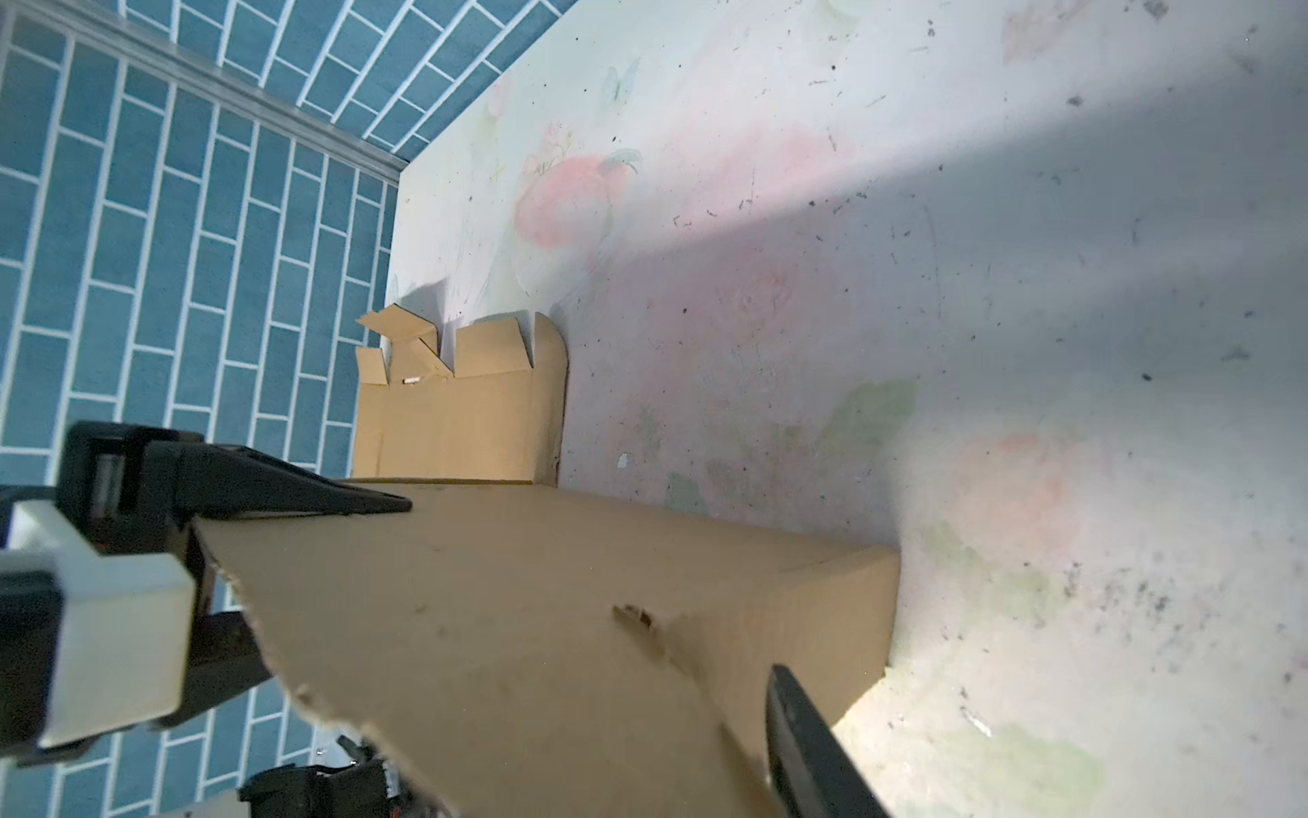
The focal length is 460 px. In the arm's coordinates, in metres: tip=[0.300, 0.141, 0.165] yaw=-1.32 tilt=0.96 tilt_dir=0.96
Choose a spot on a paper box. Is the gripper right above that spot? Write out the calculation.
Paper box: pixel (474, 421)
Spot straight below the gripper: (785, 645)
Offset right in the image: about -0.391 m
Offset up in the image: about 0.132 m
Image right, in the arm's axes = (cos(yaw), sin(yaw)) = (cos(-1.32), sin(-1.32)) = (0.248, -0.969)
Image up, in the arm's axes = (-sin(yaw), cos(yaw)) = (0.969, 0.248)
Move = offset right * image right + offset up * image up = -0.391 * (0.248, -0.969) + 0.132 * (0.969, 0.248) = (0.031, 0.412) m
New position = tip + move = (0.300, 0.141) + (0.031, 0.412) = (0.331, 0.553) m
Length of the move = sqrt(0.031^2 + 0.412^2) = 0.413 m
Lined up (within 0.02 m)? 0.413 >= 0.02, so no
